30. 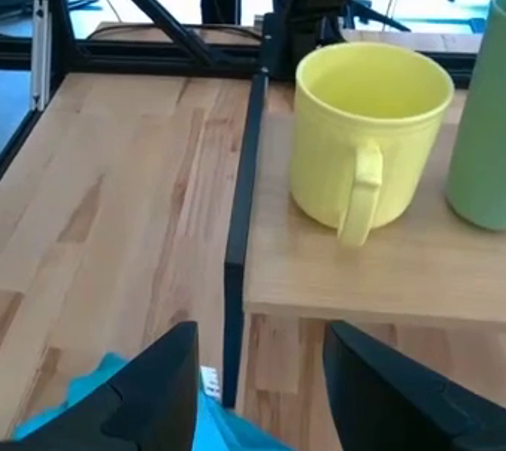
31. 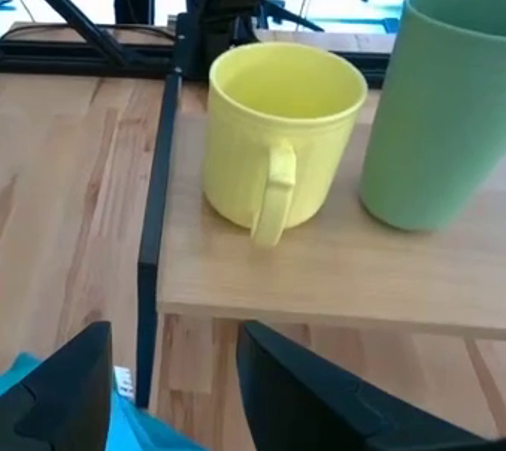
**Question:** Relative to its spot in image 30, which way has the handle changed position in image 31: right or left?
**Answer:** left

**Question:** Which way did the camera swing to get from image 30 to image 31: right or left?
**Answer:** right

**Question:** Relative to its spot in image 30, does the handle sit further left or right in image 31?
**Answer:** left

